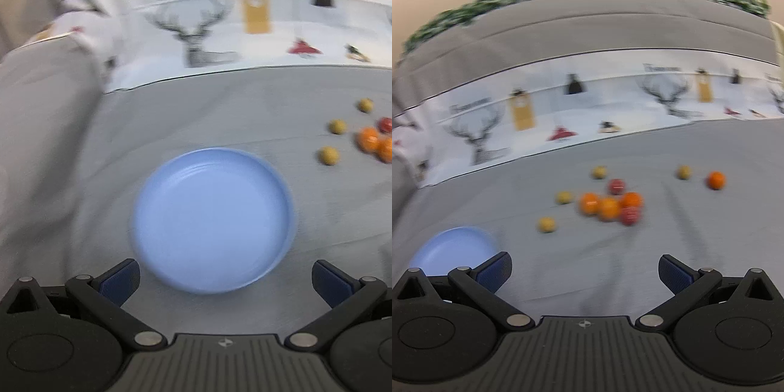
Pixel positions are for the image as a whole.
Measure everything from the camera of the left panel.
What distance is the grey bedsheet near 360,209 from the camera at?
33 cm
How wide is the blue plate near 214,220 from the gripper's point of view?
20 cm
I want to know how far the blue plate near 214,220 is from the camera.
34 cm
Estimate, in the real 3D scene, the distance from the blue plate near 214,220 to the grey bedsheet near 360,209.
20 cm
